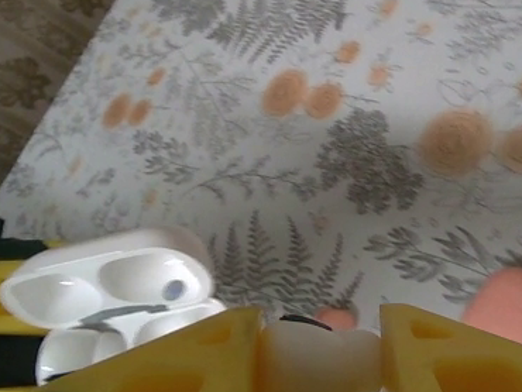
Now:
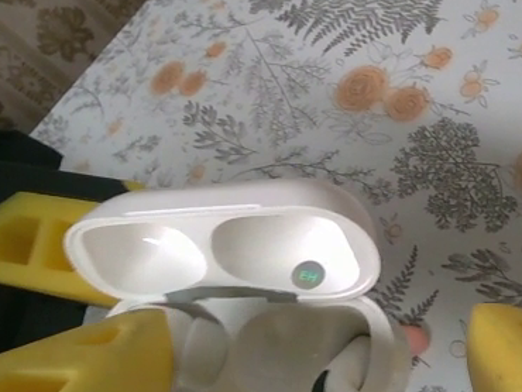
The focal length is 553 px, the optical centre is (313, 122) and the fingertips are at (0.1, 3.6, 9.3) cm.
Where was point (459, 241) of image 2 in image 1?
[376, 223]
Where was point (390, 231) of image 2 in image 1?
[317, 224]
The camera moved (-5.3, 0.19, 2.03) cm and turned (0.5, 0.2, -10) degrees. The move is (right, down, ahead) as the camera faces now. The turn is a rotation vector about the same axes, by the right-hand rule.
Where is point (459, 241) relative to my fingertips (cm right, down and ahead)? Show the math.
Match in image 1: (376, 223)
Lens distortion: small
Without the rotation = (376, 223) rotated by (-0.5, -0.2, 10) degrees = (355, 237)
Disparity in x = 355 - 459 = -104 px
Pixels from centre = 355 - 313 = 42 px
Depth = (focal length · move right - pixels from centre · move ahead) / disparity = (553 · (-5.3) - 42 · 2.03) / (-104) = (-2930.9 - 85.26) / (-104) = -3016.16 / (-104) = 29.0 cm
Right of the camera = (x - centre x) · depth / focal length = (459 - 313) · 29.0 / 553 = 7.7 cm
Down from the camera = (y - centre y) · depth / focal length = (241 - 122) · 29.0 / 553 = 6.2 cm
From the fingertips = (right, down, depth) - fingertips = (7.7, 6.2, 29.0) - (0.1, 3.6, 9.3) = (7.6, 2.6, 19.7) cm
Would closing now pinch that exact spot? no
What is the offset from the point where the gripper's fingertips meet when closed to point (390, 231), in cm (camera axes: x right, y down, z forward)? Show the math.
Match in image 1: (317, 224)
Lens distortion: small
Without the rotation = (317, 224) rotated by (-0.5, -0.2, 10) degrees = (297, 228)
Disparity in x = 297 - 390 = -93 px
Pixels from centre = 297 - 313 = -16 px
Depth = (focal length · move right - pixels from centre · move ahead) / disparity = (553 · (-5.3) - (-16) · 2.03) / (-93) = (-2930.9 - (-32.48)) / (-93) = -2898.42 / (-93) = 31.2 cm
Right of the camera = (x - centre x) · depth / focal length = (390 - 313) · 31.2 / 553 = 4.3 cm
Down from the camera = (y - centre y) · depth / focal length = (231 - 122) · 31.2 / 553 = 6.1 cm
From the fingertips = (right, down, depth) - fingertips = (4.3, 6.1, 31.2) - (0.1, 3.6, 9.3) = (4.2, 2.5, 21.9) cm
Would closing now pinch that exact spot? no
